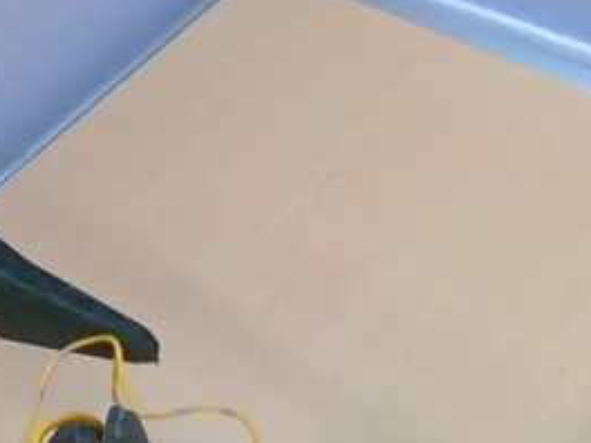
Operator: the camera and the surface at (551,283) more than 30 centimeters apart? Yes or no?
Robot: Yes
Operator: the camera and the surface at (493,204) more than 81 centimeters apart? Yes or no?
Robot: No
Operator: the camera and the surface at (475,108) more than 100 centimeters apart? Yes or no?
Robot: No
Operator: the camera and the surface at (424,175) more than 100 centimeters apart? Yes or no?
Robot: No
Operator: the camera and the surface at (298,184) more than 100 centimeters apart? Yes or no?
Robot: No
